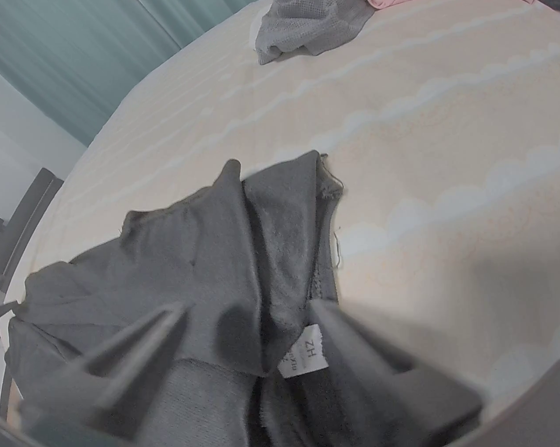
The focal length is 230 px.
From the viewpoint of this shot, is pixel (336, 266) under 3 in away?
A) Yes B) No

B

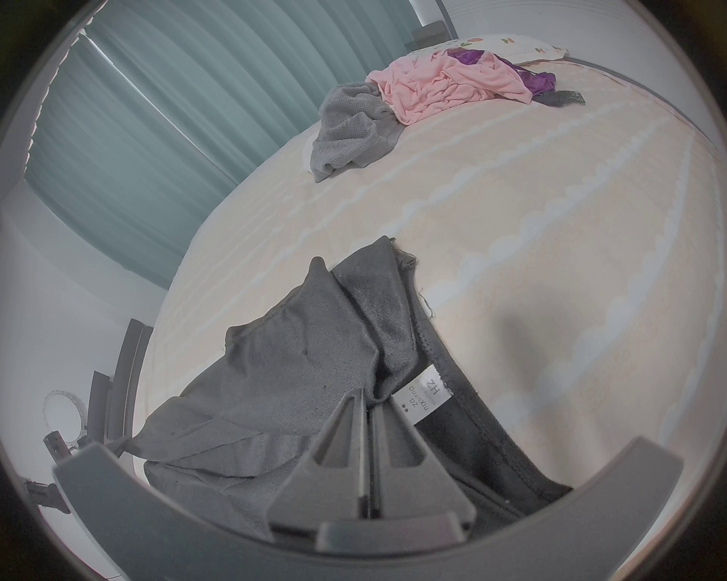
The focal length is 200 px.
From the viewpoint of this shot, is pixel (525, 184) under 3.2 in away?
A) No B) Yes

A

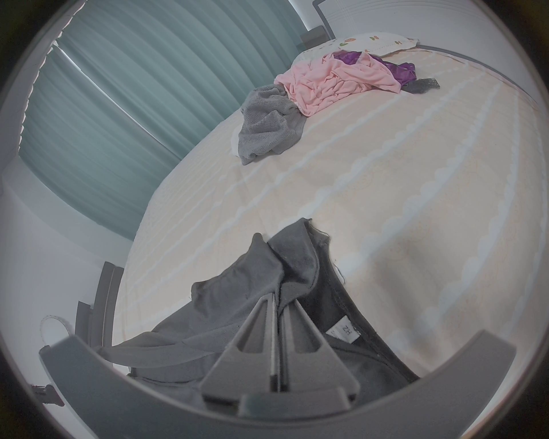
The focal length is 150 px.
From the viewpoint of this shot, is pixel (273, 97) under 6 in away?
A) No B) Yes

A

